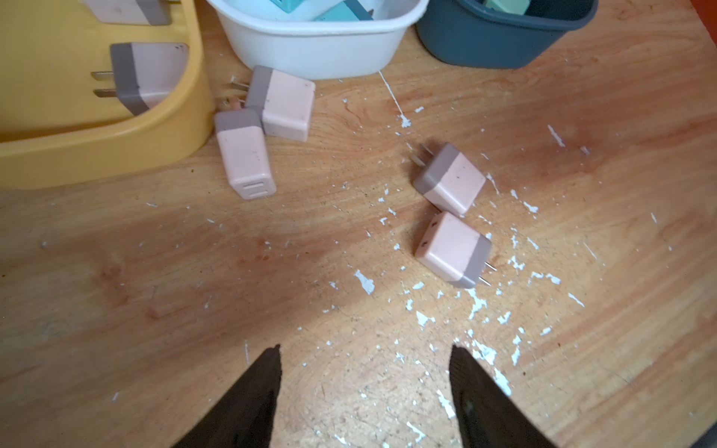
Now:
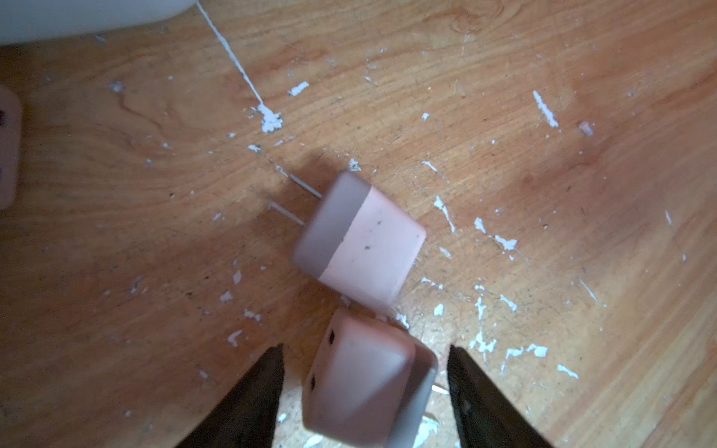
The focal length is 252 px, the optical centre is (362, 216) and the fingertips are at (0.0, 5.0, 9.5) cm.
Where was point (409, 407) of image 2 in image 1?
[476, 258]
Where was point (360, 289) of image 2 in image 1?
[453, 197]
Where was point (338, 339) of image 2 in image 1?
[440, 221]
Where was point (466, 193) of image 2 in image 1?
[506, 174]
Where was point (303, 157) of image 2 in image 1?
[420, 140]
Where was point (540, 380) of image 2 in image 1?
[555, 298]
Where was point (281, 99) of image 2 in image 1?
[410, 113]
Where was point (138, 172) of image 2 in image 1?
[350, 136]
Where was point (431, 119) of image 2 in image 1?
[485, 132]
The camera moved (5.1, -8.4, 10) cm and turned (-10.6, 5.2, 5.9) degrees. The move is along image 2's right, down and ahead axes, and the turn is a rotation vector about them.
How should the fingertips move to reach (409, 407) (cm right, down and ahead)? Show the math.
In image 1: (476, 258)
Lens distortion: small
Corrected for the turn = (476, 258) rotated by (10.6, -5.2, -5.9) degrees = (450, 200)
Parallax in y = 200 - 407 = -207 px
Pixels from centre = 200 - 216 = -16 px
Depth = (focal length * move down - pixels from centre * move ahead) / parallax = (252 * (-8.4) - (-16) * 10) / (-207) = (-2116.8 - (-160)) / (-207) = -1956.8 / (-207) = 9.5 cm
Right of the camera ~ 1.8 cm
Down from the camera ~ 6.8 cm
Offset = (right, down, depth) - fingertips = (1.8, 6.8, 9.5) - (0.0, 5.0, 9.5) = (1.8, 1.8, 0.0) cm
Is that point where the fingertips would close? maybe
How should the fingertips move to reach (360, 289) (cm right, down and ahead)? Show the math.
In image 1: (453, 197)
Lens distortion: small
Corrected for the turn = (453, 197) rotated by (10.6, -5.2, -5.9) degrees = (426, 142)
Parallax in y = 142 - 289 = -147 px
Pixels from centre = 142 - 216 = -74 px
Depth = (focal length * move down - pixels from centre * move ahead) / parallax = (252 * (-8.4) - (-74) * 10) / (-147) = (-2116.8 - (-740)) / (-147) = -1376.8 / (-147) = 9.4 cm
Right of the camera ~ 0.0 cm
Down from the camera ~ 2.5 cm
Offset = (right, down, depth) - fingertips = (0.0, 2.5, 9.4) - (0.0, 5.0, 9.5) = (0.0, -2.5, -0.1) cm
Is that point where the fingertips would close? no
